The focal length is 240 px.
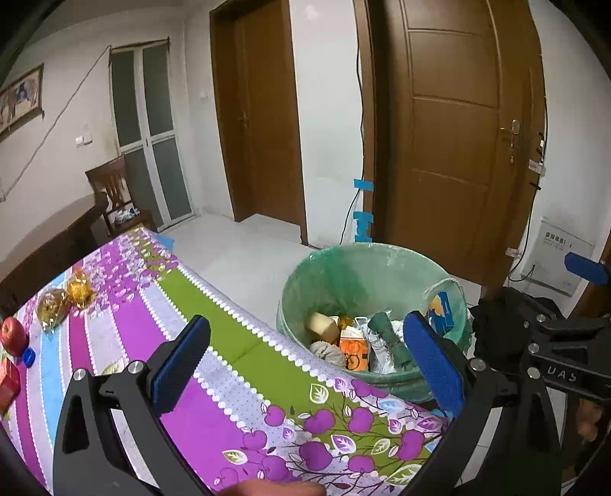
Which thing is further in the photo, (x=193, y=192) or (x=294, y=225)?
(x=193, y=192)

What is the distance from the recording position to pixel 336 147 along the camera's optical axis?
122.8 centimetres

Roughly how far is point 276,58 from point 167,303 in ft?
6.009

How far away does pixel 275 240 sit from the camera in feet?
6.107

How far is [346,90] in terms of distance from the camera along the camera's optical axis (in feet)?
3.314

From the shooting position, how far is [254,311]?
1.238 metres

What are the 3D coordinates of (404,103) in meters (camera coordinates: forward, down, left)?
(1.042, -0.843, -0.545)

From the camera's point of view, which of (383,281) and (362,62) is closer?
(383,281)

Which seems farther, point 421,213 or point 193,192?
point 193,192

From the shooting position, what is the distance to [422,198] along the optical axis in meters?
1.269

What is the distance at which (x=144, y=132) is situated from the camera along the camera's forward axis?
5.478 ft

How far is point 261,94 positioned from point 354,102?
950 millimetres

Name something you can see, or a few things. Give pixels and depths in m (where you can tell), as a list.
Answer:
- tan block (323,326): 0.340 m
- red apple (13,336)
- green liner (325,282): 0.389 m
- blue bottle cap (29,357)
- purple floral tablecloth (214,412): 0.156 m
- blue box (446,310): 0.268 m

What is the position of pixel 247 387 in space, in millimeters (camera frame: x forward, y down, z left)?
(179, 120, 54)

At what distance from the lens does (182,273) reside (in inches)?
13.05

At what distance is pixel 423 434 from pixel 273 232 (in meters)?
1.928

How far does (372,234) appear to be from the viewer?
1.375m

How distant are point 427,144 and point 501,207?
0.563m
